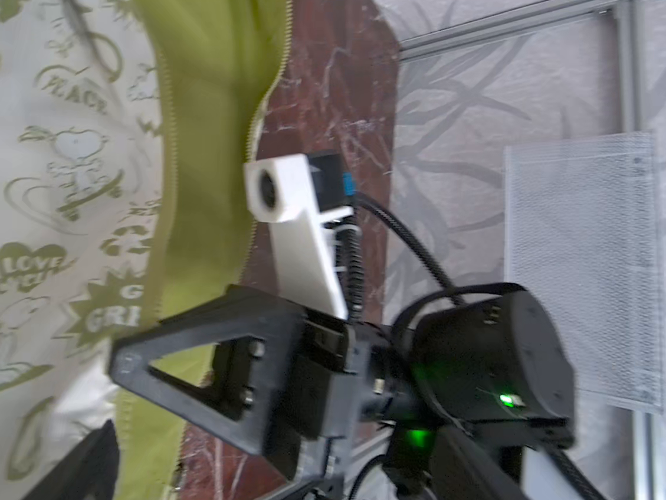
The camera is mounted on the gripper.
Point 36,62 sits 19.4cm from the camera.
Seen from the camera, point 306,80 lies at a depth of 51.2cm.
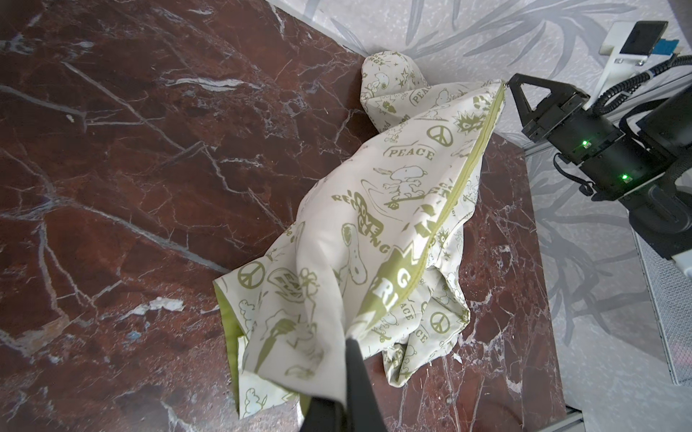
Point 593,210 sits 69.1cm from the camera.
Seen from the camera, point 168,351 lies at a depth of 26.4cm.
